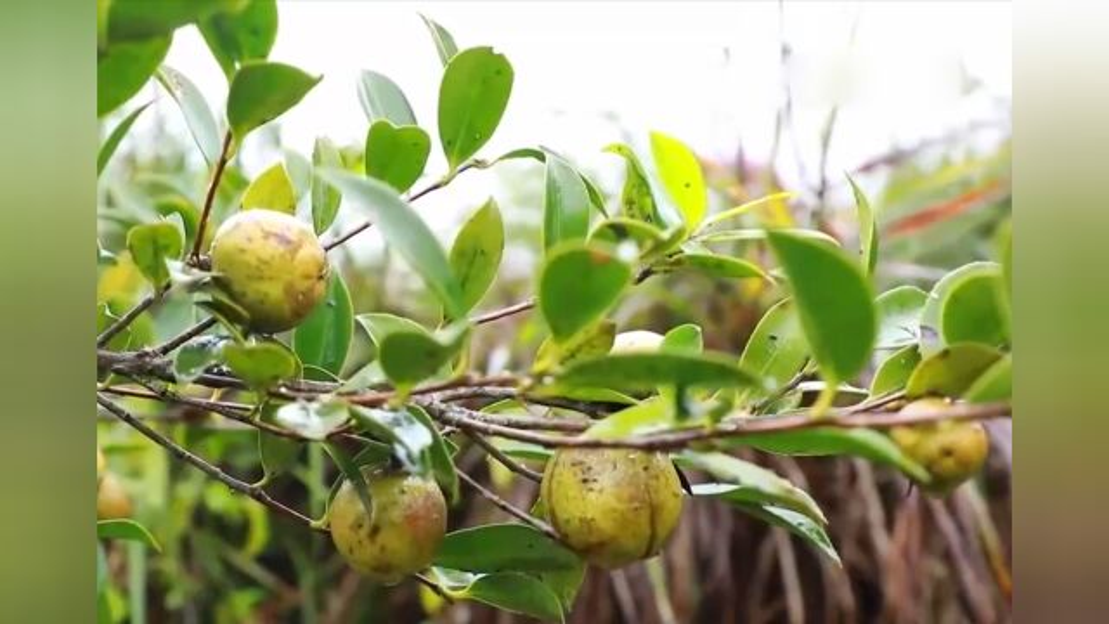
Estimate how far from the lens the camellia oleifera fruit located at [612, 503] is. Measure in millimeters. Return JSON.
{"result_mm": 484}

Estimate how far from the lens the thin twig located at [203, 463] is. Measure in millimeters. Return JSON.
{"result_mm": 551}

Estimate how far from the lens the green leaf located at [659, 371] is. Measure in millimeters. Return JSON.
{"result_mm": 435}

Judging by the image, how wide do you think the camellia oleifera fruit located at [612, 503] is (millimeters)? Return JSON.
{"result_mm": 36}

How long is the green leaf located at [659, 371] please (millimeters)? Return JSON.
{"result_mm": 45}

